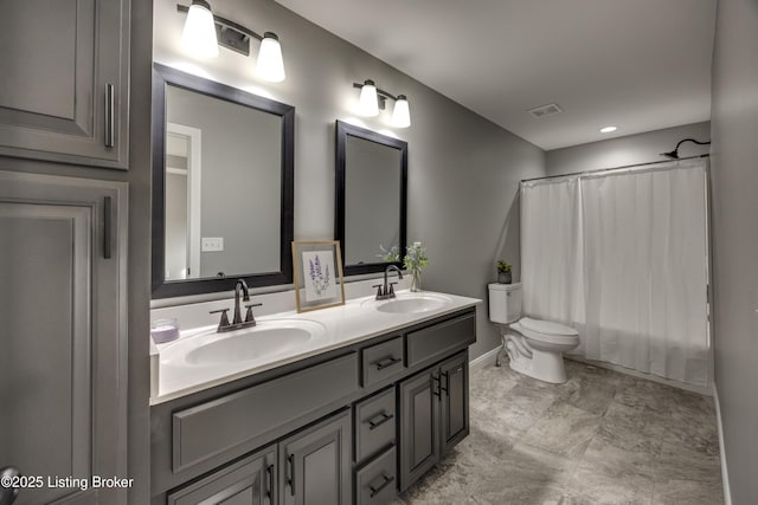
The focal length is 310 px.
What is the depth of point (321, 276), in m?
1.673
